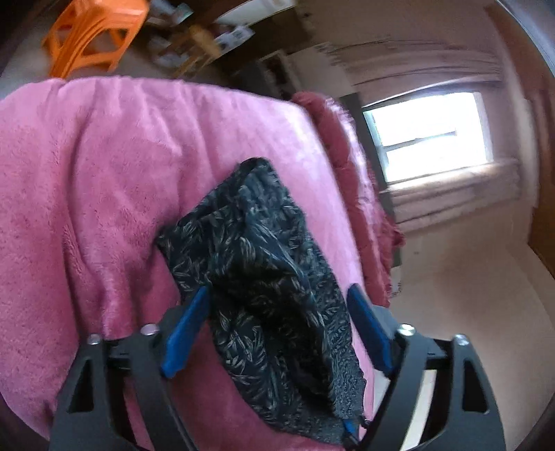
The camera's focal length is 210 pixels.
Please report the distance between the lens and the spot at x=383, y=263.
about 1.56m

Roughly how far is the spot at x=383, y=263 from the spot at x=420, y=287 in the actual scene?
about 1.42m

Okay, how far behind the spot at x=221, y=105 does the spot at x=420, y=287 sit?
about 2.16m

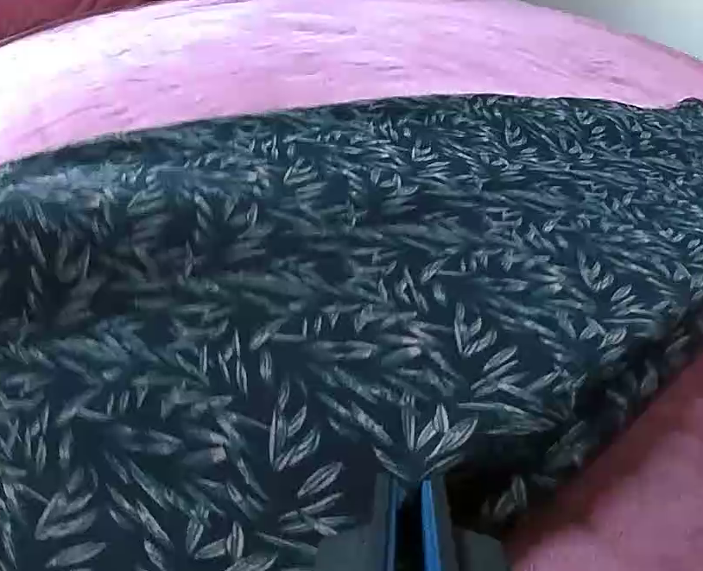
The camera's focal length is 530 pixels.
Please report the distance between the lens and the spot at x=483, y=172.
about 0.25m

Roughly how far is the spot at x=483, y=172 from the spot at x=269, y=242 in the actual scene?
about 0.12m

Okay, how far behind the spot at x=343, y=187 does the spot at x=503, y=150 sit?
about 0.05m

